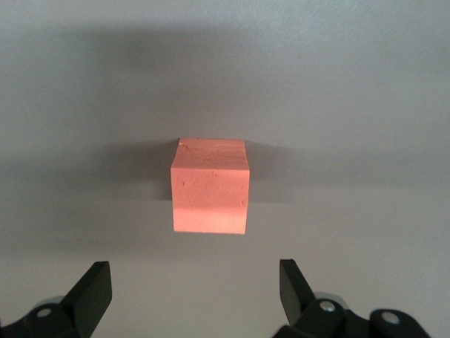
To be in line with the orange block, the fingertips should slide 0.8 centimetres to the right.
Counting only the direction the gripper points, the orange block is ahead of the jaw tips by 6.5 centimetres.
